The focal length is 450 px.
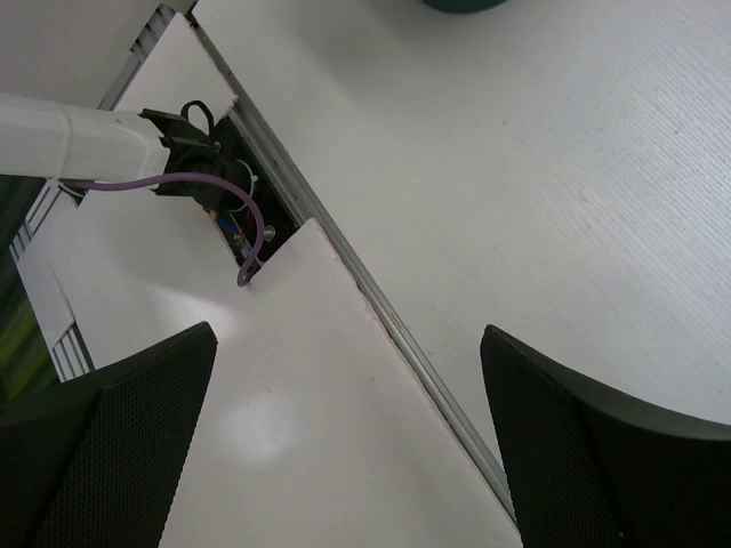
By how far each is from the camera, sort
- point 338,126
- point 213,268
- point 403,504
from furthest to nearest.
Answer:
point 213,268
point 338,126
point 403,504

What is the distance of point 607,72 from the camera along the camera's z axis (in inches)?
14.95

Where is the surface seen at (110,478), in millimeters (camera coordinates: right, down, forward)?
(-52, 40, 89)

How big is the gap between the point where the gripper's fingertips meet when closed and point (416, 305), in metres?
0.32

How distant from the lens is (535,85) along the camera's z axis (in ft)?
1.34

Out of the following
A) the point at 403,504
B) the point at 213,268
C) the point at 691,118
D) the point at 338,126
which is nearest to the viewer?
the point at 691,118

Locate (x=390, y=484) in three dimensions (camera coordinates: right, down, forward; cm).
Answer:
(2.6, 21.8, 47.6)

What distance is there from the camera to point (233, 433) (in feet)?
1.94

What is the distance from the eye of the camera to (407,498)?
1.531 feet

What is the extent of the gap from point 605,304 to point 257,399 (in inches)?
16.27

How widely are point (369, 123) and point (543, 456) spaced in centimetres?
45.1

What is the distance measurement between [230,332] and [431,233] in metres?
0.30

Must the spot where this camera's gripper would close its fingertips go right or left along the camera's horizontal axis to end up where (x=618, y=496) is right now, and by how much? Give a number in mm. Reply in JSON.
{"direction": "right", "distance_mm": 45}

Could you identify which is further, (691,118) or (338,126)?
(338,126)

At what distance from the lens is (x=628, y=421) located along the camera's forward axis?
7.1 centimetres

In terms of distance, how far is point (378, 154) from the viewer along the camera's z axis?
1.602ft

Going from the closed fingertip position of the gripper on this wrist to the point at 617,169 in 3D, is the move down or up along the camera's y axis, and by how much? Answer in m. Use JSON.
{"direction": "up", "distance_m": 0.111}

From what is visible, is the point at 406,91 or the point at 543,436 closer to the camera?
the point at 543,436

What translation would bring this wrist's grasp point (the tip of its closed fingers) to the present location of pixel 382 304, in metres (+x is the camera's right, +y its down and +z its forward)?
(0.024, 0.009, 0.335)

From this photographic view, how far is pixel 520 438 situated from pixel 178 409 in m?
0.09

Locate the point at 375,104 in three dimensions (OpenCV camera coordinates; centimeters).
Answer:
(1.0, -19.4, 48.9)

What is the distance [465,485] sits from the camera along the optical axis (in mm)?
436

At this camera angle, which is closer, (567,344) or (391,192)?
(567,344)

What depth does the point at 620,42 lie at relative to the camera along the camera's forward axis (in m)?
0.38

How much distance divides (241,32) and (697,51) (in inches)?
20.07

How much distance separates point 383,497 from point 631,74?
46.8 cm

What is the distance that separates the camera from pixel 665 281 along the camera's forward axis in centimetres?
35.9
